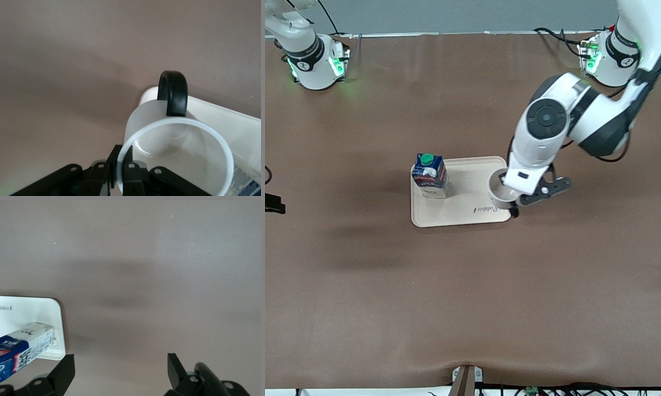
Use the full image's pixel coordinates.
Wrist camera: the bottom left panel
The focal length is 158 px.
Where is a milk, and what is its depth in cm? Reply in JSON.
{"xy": [24, 347], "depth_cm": 40.5}
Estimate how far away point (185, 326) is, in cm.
43.8
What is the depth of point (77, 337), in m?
0.518
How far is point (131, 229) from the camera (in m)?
0.400
